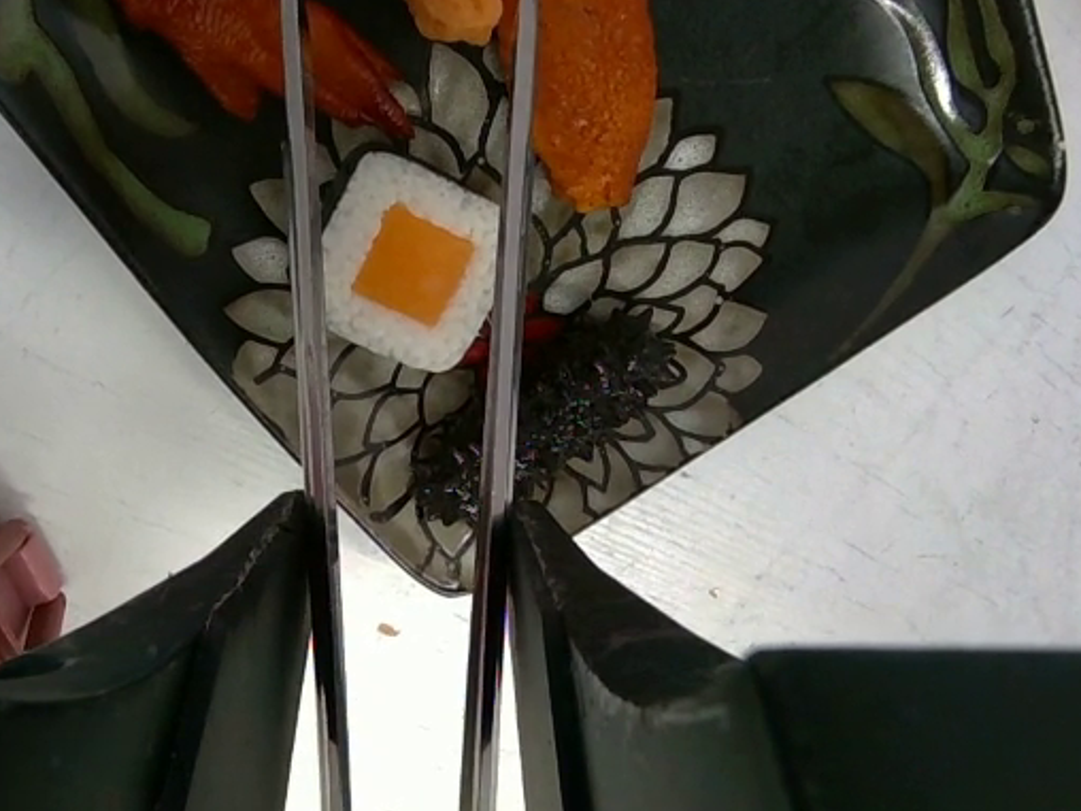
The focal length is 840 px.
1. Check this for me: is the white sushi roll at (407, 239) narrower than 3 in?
Yes.
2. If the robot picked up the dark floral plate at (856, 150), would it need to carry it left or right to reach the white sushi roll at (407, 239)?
Left.
